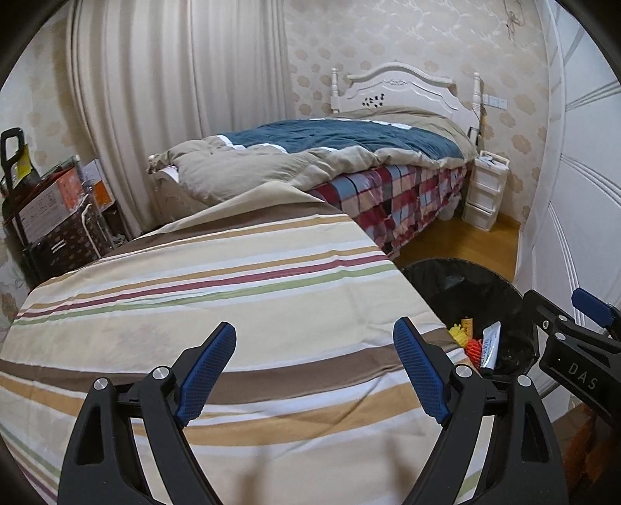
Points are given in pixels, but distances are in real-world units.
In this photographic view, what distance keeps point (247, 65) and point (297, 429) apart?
2466 millimetres

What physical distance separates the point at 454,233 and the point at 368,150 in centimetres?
119.1

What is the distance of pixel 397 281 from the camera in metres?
0.251

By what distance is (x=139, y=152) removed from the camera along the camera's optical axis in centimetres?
131.1

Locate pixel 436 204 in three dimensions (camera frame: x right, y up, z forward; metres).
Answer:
(0.650, 0.297, 1.095)

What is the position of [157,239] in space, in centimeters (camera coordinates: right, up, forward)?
(-27.2, 3.8, 35.6)

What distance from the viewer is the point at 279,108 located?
2.047 m

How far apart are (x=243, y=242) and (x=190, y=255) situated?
0.083 m

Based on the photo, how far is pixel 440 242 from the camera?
4.573 feet

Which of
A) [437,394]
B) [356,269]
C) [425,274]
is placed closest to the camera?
[437,394]

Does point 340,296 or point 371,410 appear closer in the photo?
point 371,410

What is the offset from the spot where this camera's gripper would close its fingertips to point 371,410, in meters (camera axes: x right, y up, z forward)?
(0.043, -0.073, 0.014)

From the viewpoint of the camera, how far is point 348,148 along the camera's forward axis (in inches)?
22.46

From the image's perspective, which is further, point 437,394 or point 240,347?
point 240,347

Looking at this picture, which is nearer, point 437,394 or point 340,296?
point 437,394

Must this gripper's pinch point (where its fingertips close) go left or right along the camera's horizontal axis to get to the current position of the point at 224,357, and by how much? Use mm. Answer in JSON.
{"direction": "left", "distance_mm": 41}

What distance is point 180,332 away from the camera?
0.681ft

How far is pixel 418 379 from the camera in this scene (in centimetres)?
8.1

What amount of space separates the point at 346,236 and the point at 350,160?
1.060 feet

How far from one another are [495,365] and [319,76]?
2.847 meters

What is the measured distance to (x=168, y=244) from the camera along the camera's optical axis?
339 mm

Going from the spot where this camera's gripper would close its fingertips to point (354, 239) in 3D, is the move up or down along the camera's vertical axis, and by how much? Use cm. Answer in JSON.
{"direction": "up", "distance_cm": 6.4}

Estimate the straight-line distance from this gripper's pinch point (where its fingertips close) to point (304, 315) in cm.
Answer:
9.3

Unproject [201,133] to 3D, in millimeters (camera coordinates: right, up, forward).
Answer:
(-894, 1032, 1580)

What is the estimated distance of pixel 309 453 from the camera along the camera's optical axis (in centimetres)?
12.1

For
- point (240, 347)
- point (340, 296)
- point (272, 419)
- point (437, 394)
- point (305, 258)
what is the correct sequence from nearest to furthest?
point (437, 394)
point (272, 419)
point (240, 347)
point (340, 296)
point (305, 258)

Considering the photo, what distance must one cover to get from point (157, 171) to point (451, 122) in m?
2.012
